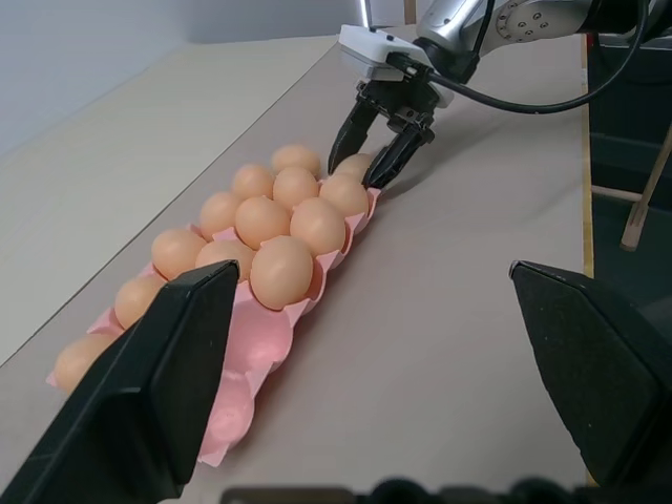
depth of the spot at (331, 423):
221 millimeters
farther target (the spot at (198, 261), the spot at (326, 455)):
The spot at (198, 261)
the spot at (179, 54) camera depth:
857 millimeters
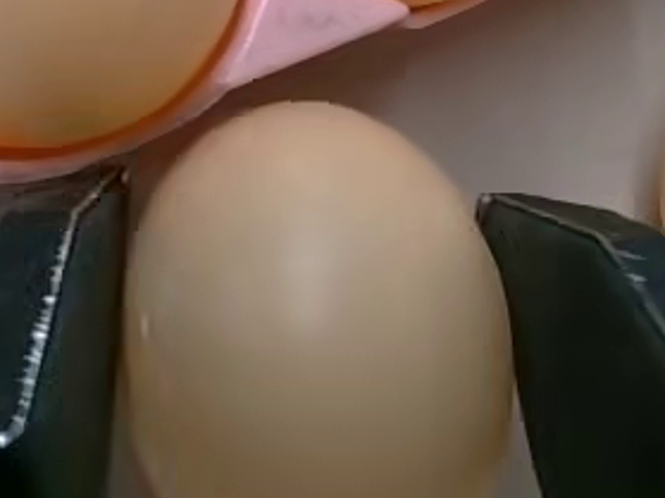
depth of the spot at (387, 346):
82 millimeters
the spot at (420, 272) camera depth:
87 millimeters
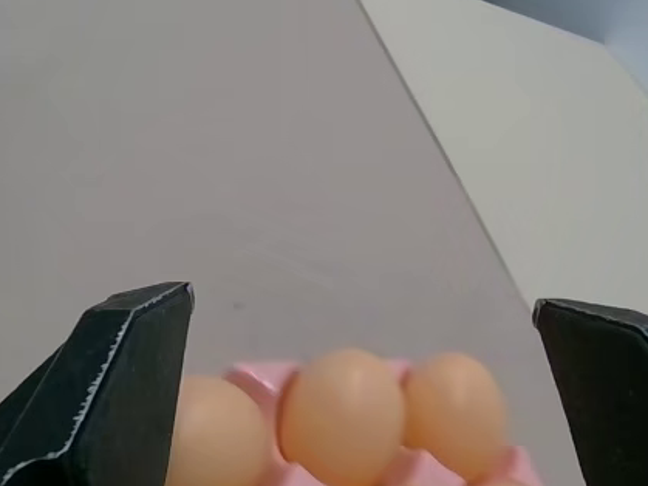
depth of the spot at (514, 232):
382 millimeters
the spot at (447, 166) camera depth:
401 millimeters
